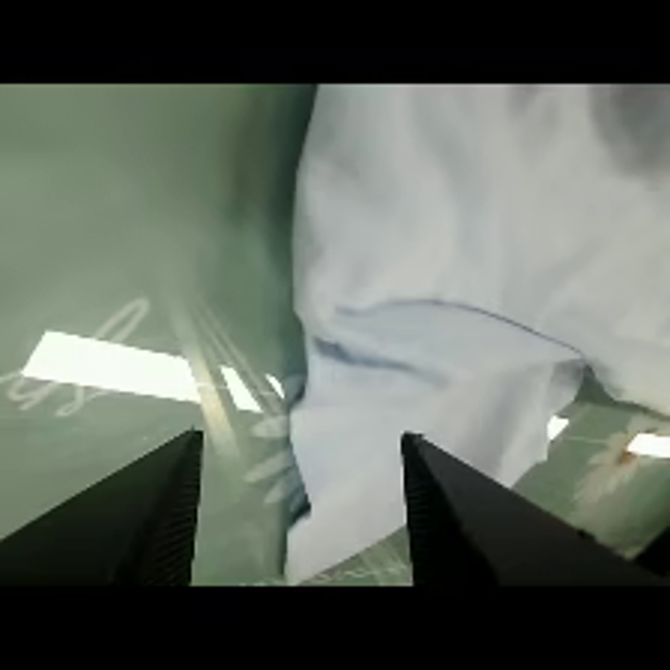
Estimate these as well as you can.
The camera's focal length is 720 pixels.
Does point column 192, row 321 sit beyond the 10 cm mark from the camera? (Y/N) Y
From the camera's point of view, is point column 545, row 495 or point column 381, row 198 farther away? Point column 545, row 495 is the farther one.
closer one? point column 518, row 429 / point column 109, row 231 Pretty sure it's point column 109, row 231.
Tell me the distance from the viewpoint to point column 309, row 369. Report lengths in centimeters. Close to 27.5 cm.
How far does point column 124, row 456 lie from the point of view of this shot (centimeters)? Looks like 25.4 cm.
